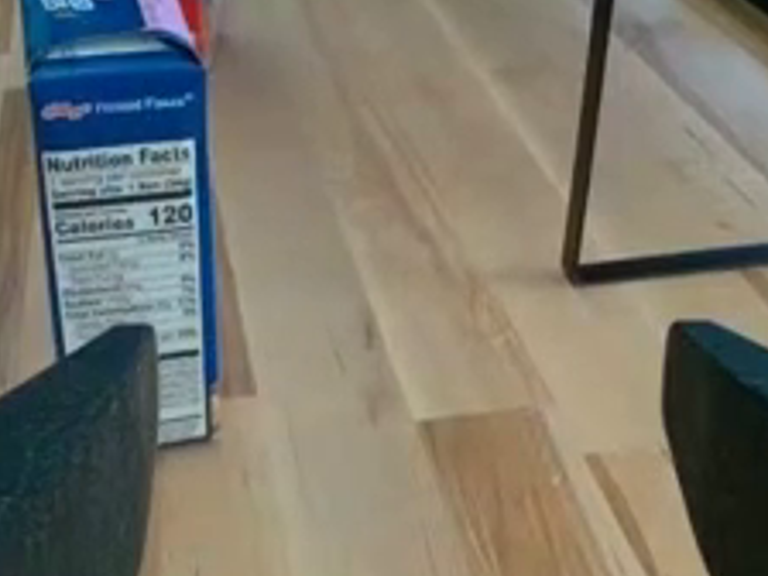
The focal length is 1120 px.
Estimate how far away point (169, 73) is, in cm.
25.9
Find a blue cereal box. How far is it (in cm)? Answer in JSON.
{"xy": [111, 56], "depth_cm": 25.6}
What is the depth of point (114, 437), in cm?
8.9
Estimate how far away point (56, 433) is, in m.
0.08
